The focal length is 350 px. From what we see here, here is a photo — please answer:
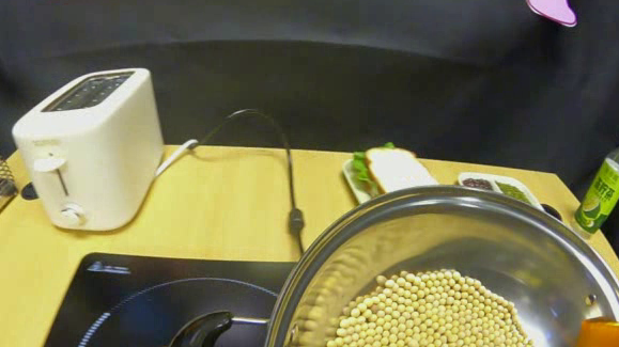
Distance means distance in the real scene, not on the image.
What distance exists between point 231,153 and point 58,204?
0.958 feet

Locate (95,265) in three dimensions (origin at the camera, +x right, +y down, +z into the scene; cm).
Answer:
(-19.0, 9.2, 25.3)

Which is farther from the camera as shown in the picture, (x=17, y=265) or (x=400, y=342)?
(x=17, y=265)

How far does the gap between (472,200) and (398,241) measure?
0.207ft

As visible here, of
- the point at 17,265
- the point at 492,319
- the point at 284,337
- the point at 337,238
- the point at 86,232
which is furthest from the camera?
the point at 86,232

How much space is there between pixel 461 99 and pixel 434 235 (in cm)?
53.4

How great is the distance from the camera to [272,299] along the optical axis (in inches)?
10.00

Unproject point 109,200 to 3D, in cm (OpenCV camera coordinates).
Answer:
(-21.7, 3.0, 32.6)

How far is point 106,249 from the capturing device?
0.32 metres

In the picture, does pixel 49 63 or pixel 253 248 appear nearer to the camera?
pixel 253 248

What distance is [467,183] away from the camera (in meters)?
0.51

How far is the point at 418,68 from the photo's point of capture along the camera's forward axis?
1.969 ft

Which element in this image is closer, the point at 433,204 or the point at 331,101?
the point at 433,204

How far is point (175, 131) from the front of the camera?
595 millimetres

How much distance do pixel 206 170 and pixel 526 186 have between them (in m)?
0.58

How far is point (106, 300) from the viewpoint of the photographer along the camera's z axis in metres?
0.22

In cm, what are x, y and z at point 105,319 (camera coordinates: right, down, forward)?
(-15.4, 12.8, 20.6)

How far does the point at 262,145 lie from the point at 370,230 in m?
0.45

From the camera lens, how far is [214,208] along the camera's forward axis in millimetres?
416

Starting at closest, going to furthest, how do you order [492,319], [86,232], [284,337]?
[284,337], [492,319], [86,232]

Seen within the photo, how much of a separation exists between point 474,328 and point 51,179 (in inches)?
16.35

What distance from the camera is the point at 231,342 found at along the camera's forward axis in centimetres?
20.9

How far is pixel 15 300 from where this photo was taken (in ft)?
0.75
